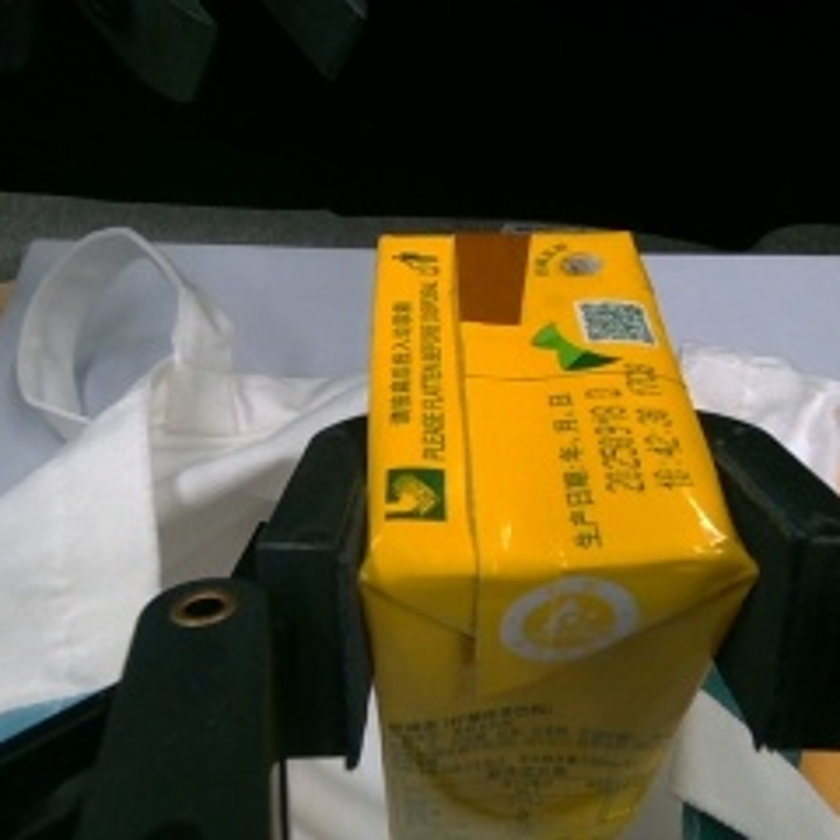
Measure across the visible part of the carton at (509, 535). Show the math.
Real span: about 3.3 cm
Edges: (369, 535), (733, 535)
Span in the image = 733 - 369 = 364 px
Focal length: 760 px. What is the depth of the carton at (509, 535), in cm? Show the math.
Depth = focal length * real span / span in the image = 760 * 3.3 / 364 = 6.9 cm
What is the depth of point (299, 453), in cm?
21.5
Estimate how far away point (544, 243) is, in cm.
9.3
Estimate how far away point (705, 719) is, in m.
0.164
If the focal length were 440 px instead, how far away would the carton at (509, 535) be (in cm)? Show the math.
Depth = focal length * real span / span in the image = 440 * 3.3 / 364 = 4.0 cm
